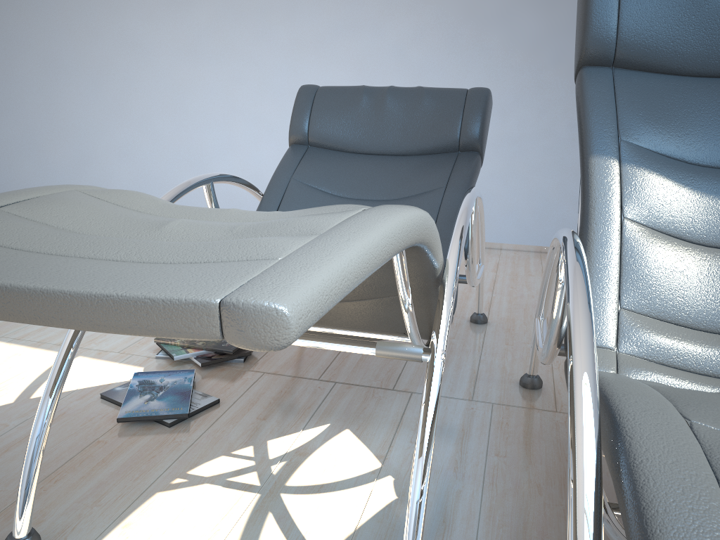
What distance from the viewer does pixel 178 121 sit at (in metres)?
4.46

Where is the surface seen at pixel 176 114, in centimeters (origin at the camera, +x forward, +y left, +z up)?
(445, 131, 111)

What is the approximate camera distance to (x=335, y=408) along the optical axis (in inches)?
72.8

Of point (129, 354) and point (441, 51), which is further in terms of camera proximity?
point (441, 51)

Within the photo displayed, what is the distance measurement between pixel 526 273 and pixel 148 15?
10.2ft

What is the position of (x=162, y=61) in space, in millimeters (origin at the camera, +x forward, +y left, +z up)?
(4382, 1386, 1465)

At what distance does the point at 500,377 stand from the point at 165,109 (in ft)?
11.0

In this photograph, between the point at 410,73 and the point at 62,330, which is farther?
the point at 410,73

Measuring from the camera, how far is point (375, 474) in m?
1.52

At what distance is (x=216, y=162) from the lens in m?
4.46

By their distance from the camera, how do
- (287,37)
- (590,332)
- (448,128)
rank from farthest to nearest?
(287,37) > (448,128) > (590,332)

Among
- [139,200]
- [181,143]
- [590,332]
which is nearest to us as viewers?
[590,332]

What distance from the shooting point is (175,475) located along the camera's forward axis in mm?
1496

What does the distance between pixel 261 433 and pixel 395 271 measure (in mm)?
856

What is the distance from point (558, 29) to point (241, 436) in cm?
314

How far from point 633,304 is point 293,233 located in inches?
30.7

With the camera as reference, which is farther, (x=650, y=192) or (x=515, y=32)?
(x=515, y=32)

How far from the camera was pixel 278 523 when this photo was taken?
4.37ft

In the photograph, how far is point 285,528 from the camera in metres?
1.32

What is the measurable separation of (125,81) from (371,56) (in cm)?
183

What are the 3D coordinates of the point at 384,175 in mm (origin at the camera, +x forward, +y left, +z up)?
(2162, -84, 328)

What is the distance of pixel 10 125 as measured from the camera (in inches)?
190

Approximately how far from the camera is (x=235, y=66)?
14.0ft
